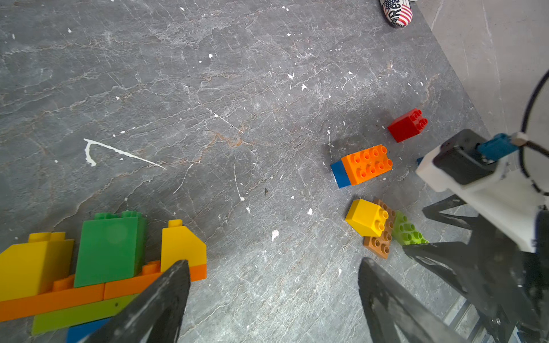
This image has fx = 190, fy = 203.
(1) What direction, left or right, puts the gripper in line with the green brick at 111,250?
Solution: Easy: left.
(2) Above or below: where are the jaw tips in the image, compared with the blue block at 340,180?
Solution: The jaw tips appear below the blue block at 340,180 in the image.
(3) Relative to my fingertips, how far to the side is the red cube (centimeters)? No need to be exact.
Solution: Looks like 21cm right.
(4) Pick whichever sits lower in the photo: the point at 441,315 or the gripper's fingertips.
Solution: In the photo, the point at 441,315 appears lower than the gripper's fingertips.
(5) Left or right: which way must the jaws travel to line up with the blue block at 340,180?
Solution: My answer: right.
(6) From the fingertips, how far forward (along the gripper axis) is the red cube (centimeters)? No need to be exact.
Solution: 23cm more.
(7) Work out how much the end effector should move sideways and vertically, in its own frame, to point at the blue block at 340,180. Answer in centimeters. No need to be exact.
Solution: It's 9cm right and 4cm down.
